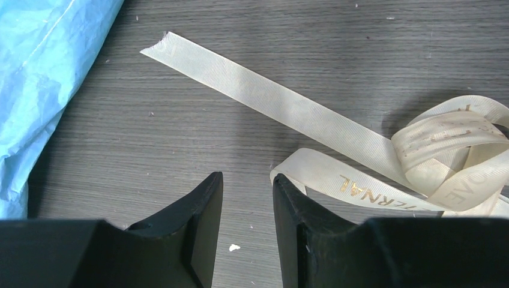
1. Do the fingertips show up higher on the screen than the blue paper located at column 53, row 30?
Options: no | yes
no
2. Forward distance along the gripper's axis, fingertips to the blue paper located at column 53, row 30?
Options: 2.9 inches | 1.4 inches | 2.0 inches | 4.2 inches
2.9 inches
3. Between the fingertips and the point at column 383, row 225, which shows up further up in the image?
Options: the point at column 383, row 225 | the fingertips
the fingertips
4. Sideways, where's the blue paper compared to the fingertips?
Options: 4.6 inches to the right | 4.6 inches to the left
4.6 inches to the left
